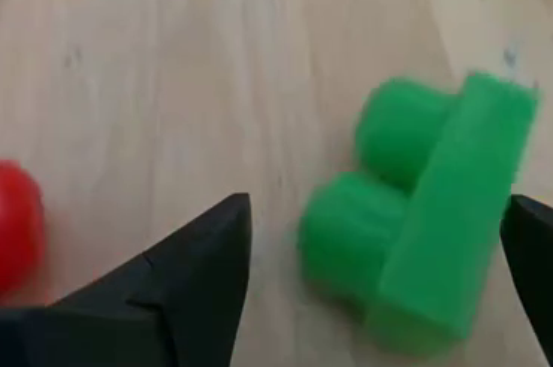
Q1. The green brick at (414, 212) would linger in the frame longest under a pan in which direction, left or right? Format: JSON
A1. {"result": "right"}

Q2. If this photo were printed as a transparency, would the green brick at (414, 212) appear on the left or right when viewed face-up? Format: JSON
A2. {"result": "right"}

